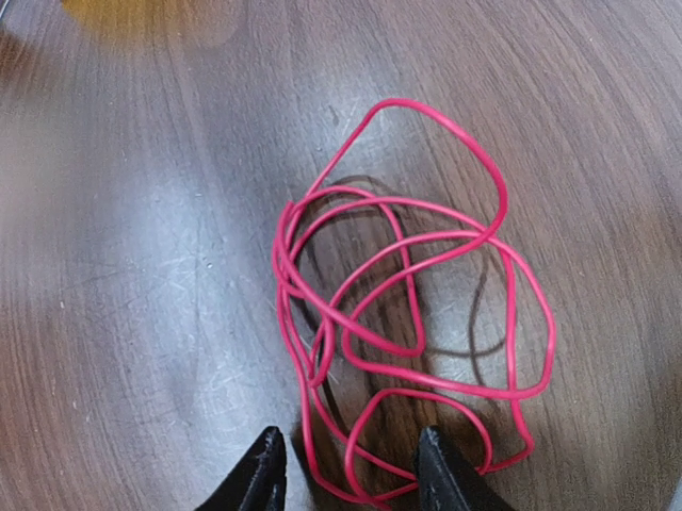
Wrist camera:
**Question:** Is the spot at (635, 360) at a shallower depth than the spot at (97, 348)? Return JSON.
**Answer:** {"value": true}

**Question:** For this image, determine the depth of the spot at (596, 433). Use cm. Return JSON.
**Answer:** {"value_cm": 8.6}

**Question:** Estimate the distance between the camera and the spot at (606, 71). Use cm. Return JSON.
**Answer:** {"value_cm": 10.5}

**Question:** What's the distance to the spot at (584, 88) from the camera position? Use cm. Return JSON.
**Answer:** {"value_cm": 10.5}

**Question:** camera to the spot at (209, 335) distance pls
Use cm. Return JSON.
**Answer:** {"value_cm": 10.9}

**Question:** From the camera, how far is the spot at (307, 311)? Use cm. Return JSON.
**Answer:** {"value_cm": 10.6}

**Question:** what is distance between the spot at (606, 71) and the spot at (209, 335)
Use cm. Return JSON.
**Answer:** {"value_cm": 17.8}

**Question:** What's the 3D distance the spot at (307, 311) to the spot at (635, 360)? Use cm. Return JSON.
**Answer:** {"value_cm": 10.9}

